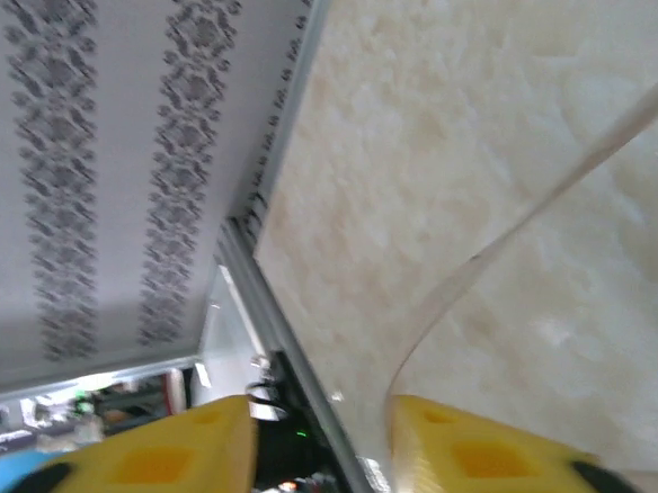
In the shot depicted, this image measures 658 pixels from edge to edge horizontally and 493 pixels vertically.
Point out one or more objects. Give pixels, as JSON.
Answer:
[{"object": "ribbon strand", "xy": [488, 250]}]

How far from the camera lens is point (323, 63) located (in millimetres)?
390

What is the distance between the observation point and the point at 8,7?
1.193ft

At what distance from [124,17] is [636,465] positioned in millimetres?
499

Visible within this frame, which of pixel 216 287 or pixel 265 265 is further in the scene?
pixel 216 287

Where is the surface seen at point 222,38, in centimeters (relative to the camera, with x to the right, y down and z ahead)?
(-11.1, -21.6, 45.9)

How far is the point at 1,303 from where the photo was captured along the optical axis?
21.83 inches

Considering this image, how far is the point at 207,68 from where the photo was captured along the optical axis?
1.552ft

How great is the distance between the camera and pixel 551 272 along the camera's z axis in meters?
0.229

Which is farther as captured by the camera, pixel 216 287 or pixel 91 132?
pixel 216 287

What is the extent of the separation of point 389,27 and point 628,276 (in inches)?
8.86

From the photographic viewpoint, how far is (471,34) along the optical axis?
0.259 m

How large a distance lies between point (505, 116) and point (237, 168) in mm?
398

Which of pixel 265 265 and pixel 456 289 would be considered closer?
pixel 456 289

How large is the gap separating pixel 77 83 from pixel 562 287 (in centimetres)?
45.3

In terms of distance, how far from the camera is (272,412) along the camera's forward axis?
502mm

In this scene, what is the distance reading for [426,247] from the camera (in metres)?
0.302

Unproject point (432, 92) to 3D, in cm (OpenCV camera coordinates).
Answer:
(6.6, -9.9, 28.7)
